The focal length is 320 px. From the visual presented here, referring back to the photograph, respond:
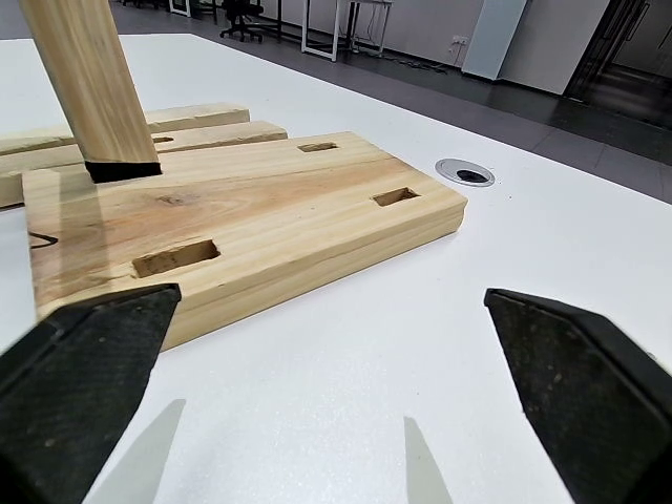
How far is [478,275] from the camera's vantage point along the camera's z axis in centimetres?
20.0

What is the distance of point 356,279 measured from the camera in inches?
7.17

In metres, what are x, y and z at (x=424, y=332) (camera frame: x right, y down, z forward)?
(0.046, 0.031, 0.160)

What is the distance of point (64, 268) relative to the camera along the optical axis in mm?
131

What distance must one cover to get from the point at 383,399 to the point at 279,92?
42.9 cm

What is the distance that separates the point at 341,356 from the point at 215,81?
44.4cm

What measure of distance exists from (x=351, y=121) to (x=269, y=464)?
0.37 m

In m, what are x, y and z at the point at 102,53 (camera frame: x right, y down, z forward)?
(-0.111, -0.104, 0.151)

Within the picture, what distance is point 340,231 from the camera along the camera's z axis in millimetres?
173

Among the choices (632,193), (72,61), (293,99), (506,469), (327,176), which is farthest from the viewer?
(293,99)

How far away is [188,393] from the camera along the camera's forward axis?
0.401 feet

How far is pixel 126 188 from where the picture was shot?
0.584 ft

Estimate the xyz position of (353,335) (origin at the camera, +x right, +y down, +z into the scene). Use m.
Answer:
(0.009, 0.031, 0.153)

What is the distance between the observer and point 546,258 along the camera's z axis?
22.3cm

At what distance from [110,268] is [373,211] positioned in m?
0.14

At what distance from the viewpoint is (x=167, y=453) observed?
105 millimetres

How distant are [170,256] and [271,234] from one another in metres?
0.05

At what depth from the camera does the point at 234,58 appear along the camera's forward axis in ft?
1.77

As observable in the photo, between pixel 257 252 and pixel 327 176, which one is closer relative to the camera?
pixel 257 252

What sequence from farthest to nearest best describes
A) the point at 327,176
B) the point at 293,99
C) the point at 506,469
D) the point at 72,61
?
1. the point at 293,99
2. the point at 327,176
3. the point at 72,61
4. the point at 506,469

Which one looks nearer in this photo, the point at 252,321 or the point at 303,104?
the point at 252,321

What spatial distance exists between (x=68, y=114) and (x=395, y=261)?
0.19 m

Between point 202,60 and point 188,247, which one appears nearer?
point 188,247
